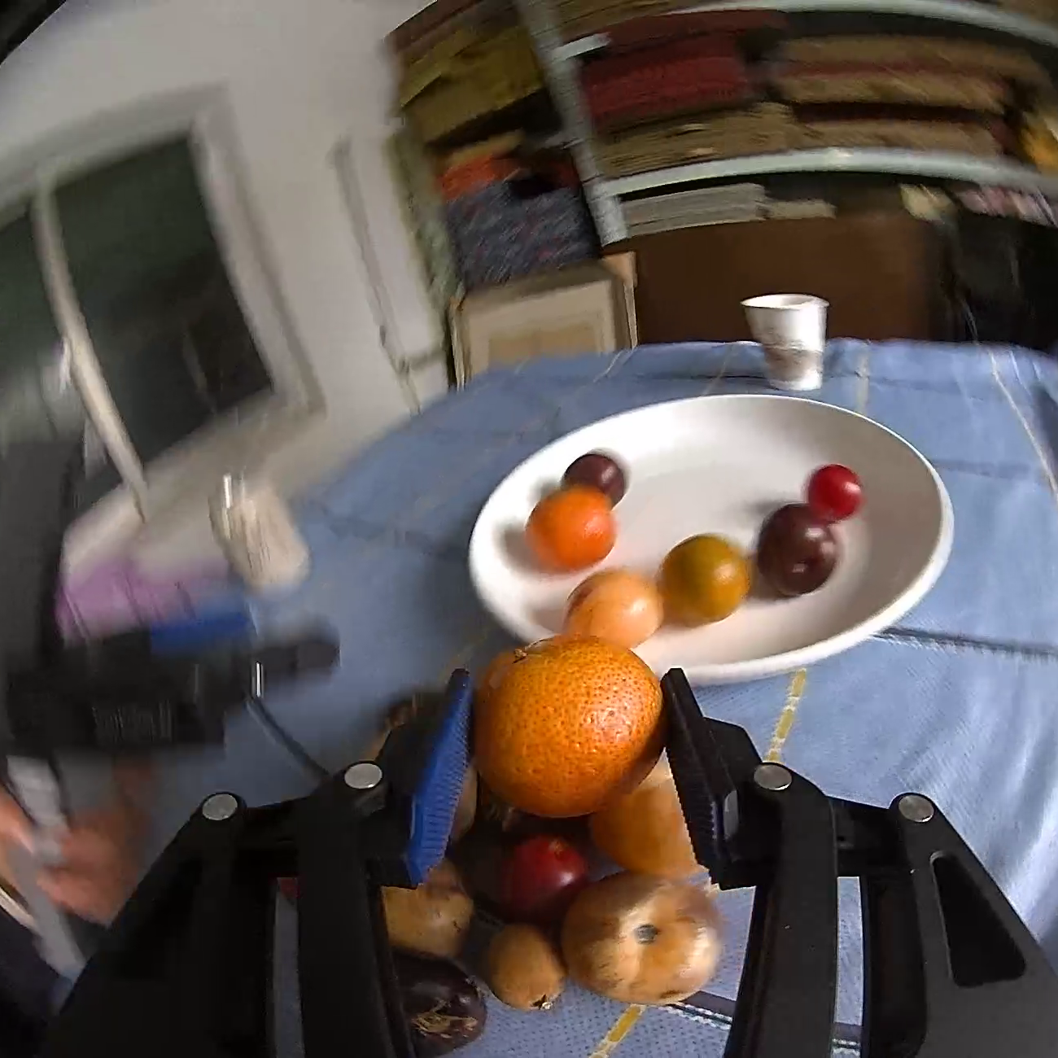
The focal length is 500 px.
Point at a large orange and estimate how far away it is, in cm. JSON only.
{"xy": [569, 718], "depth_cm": 10.3}
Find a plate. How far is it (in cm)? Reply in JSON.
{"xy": [710, 465], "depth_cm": 33.2}
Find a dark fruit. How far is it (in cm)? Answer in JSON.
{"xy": [795, 545], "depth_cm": 19.6}
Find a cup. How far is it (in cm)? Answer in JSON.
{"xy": [786, 325], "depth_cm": 38.8}
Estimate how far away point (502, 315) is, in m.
1.44
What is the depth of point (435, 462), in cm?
49.0
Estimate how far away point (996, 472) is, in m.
0.25
